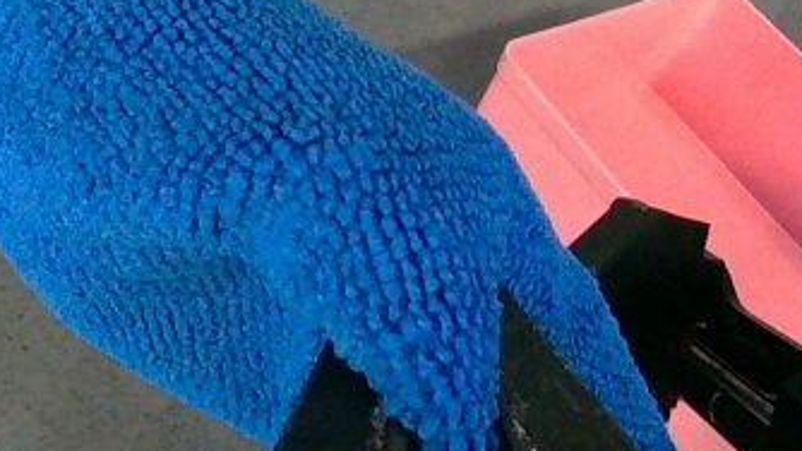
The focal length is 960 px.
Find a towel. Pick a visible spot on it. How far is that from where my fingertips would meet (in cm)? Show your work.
Where the fingertips would meet: pixel (415, 299), depth ≈ 10.2 cm
Towel: pixel (116, 109), depth ≈ 10.2 cm
Forward = object depth − fingertip depth = 10.2 − 10.2 = 0.0 cm
Right of the fingertips ≈ -3.2 cm
Down from the fingertips ≈ -2.0 cm
Straight-line distance = √(forward² + right² + down²) = √(0.0² + (-3.2)² + (-2.0)²) = 3.8 cm
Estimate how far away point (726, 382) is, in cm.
20.0
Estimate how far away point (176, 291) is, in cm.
10.4
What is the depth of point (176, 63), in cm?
10.3
